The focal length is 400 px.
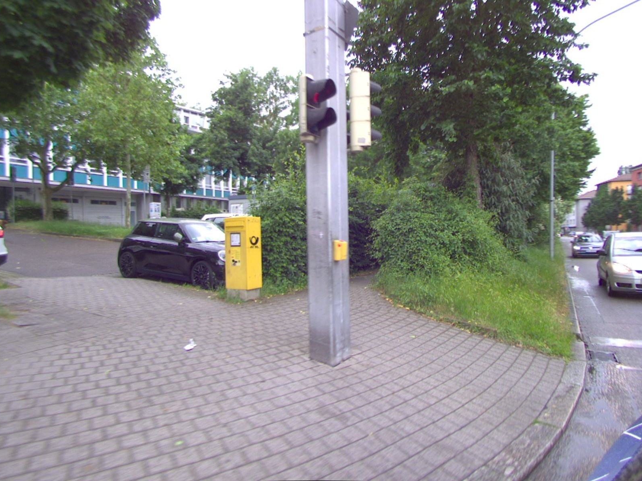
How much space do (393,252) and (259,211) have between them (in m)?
2.76

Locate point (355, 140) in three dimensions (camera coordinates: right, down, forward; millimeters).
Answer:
(389, -1080, 4477)

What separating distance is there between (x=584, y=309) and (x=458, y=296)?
367 cm

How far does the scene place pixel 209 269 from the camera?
821 centimetres

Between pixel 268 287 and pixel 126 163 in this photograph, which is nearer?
pixel 268 287

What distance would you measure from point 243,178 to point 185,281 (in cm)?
296

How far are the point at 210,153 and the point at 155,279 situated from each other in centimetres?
3061

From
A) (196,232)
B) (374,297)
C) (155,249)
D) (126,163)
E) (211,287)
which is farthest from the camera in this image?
(126,163)

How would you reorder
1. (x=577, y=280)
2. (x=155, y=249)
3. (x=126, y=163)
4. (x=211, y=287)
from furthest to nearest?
(x=126, y=163) → (x=577, y=280) → (x=155, y=249) → (x=211, y=287)

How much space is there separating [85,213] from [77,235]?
80.0 ft

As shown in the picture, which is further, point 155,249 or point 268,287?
point 155,249

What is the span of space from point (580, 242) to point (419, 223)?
2231cm

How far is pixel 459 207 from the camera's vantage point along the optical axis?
27.0 ft

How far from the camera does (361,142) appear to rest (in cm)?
442

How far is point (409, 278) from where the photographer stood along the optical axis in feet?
24.0

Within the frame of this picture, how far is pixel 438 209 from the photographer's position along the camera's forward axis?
8.44 metres

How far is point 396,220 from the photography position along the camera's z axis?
819cm

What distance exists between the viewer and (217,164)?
3831cm

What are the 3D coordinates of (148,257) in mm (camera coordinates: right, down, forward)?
(-3917, 380, 9007)

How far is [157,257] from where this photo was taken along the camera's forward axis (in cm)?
894

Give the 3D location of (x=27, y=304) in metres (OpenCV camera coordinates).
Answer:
(-4.43, 0.93, 5.97)

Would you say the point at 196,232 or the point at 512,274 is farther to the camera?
the point at 196,232

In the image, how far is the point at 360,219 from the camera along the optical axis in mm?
9827
